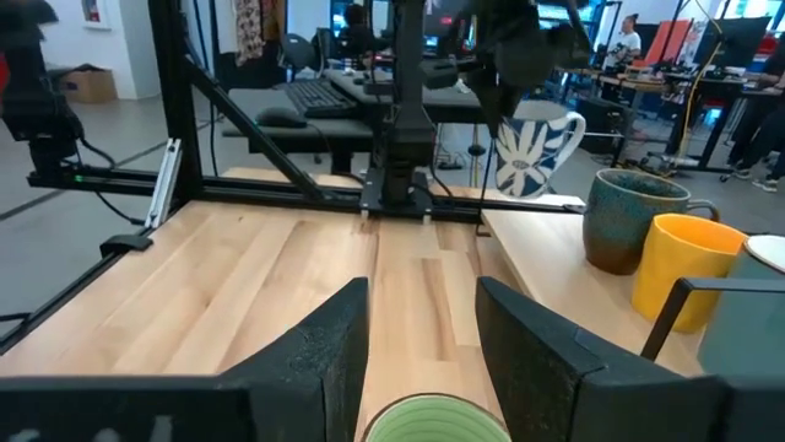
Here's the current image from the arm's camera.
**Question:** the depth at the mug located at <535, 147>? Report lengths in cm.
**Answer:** 48 cm.

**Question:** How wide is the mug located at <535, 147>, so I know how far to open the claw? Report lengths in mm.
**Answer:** 124 mm.

